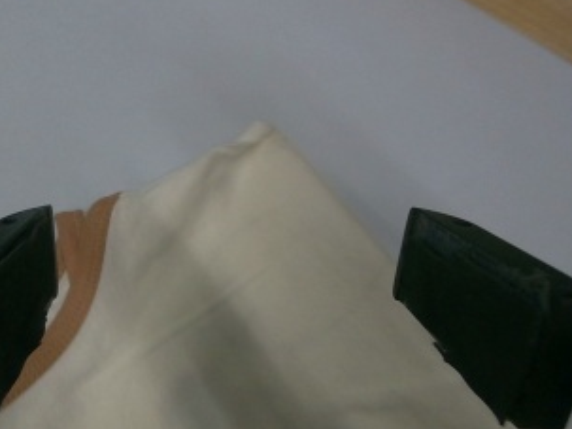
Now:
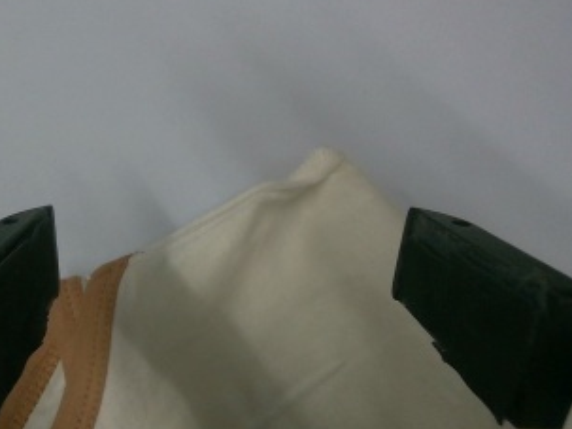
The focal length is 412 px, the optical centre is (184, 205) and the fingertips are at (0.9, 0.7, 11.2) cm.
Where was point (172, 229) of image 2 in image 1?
[147, 177]
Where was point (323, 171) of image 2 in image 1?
[259, 136]
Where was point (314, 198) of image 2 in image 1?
[253, 155]
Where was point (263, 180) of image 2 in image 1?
[213, 144]
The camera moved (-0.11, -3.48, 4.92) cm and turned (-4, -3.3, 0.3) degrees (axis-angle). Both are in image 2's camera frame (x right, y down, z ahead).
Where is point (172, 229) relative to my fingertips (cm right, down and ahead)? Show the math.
Match in image 1: (147, 177)
Lens distortion: small
Corrected for the turn = (147, 177) rotated by (4, 3.3, -0.3) degrees = (170, 148)
Parallax in y = 148 - 229 = -81 px
Pixels from centre = 148 - 205 = -57 px
Depth = (focal length * move down - pixels from centre * move ahead) / parallax = (412 * (-3.48) - (-57) * 4.92) / (-81) = (-1433.76 - (-280.44)) / (-81) = -1153.32 / (-81) = 14.2 cm
Right of the camera = (x - centre x) * depth / focal length = (172 - 184) * 14.2 / 412 = -0.4 cm
Down from the camera = (y - centre y) * depth / focal length = (229 - 205) * 14.2 / 412 = 0.8 cm
Offset = (right, down, depth) - fingertips = (-0.4, 0.8, 14.2) - (0.9, 0.7, 11.2) = (-1.3, 0.1, 3.0) cm
Would closing now pinch that exact spot? no
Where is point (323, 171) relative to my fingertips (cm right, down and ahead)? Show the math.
Match in image 1: (259, 136)
Lens distortion: small
Corrected for the turn = (259, 136) rotated by (4, 3.3, -0.3) degrees = (285, 105)
Parallax in y = 105 - 171 = -66 px
Pixels from centre = 105 - 205 = -100 px
Depth = (focal length * move down - pixels from centre * move ahead) / parallax = (412 * (-3.48) - (-100) * 4.92) / (-66) = (-1433.76 - (-492)) / (-66) = -941.76 / (-66) = 14.3 cm
Right of the camera = (x - centre x) * depth / focal length = (323 - 184) * 14.3 / 412 = 4.8 cm
Down from the camera = (y - centre y) * depth / focal length = (171 - 205) * 14.3 / 412 = -1.2 cm
Offset = (right, down, depth) - fingertips = (4.8, -1.2, 14.3) - (0.9, 0.7, 11.2) = (3.9, -1.9, 3.1) cm
Would closing now pinch that exact spot? no
